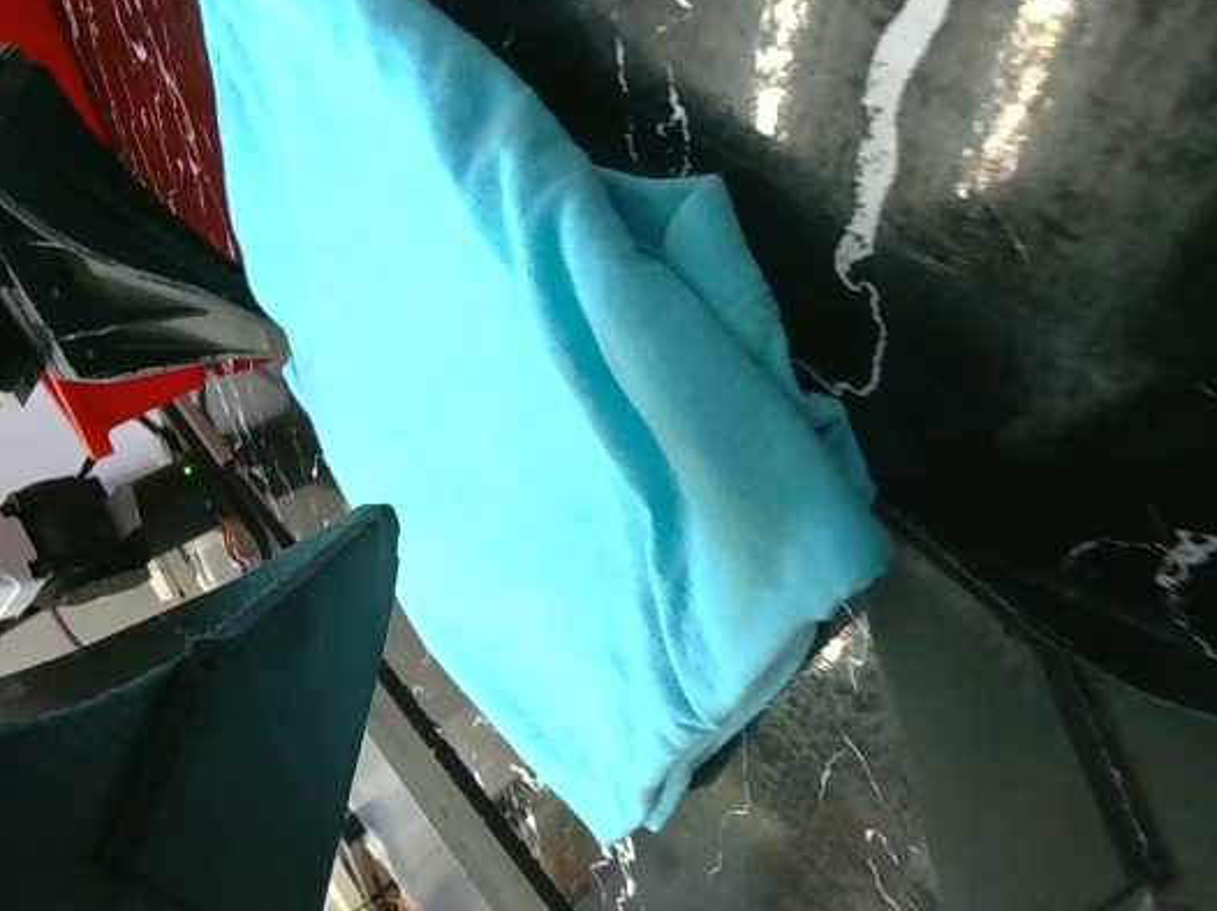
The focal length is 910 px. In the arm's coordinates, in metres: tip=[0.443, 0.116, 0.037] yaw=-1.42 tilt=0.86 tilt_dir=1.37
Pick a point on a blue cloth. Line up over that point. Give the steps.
Blue cloth: at (540, 364)
Where the gripper would land: (643, 511)
Offset right in the picture ~ -0.031 m
Offset up in the picture ~ 0.014 m
Picture right, in the arm's axes = (cos(yaw), sin(yaw)) = (cos(-1.42), sin(-1.42)) = (0.150, -0.989)
Picture up, in the arm's axes = (-sin(yaw), cos(yaw)) = (0.989, 0.150)
Move = offset right * picture right + offset up * picture up = -0.031 * (0.150, -0.989) + 0.014 * (0.989, 0.150) = (0.009, 0.033) m
Target = tip + move = (0.443, 0.116) + (0.009, 0.033) = (0.452, 0.149) m
Length of the move = sqrt(0.009**2 + 0.033**2) = 0.034 m
Already lined up (within 0.02 m)? 0.034 >= 0.02, so no
